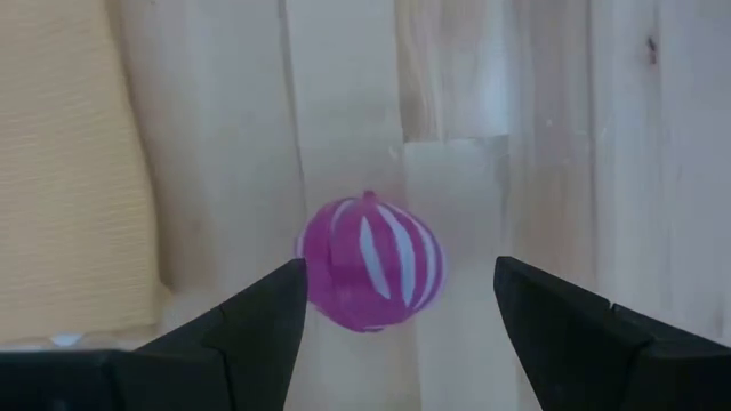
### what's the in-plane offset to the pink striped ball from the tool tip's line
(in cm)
left 0.9 centimeters and up 0.4 centimeters

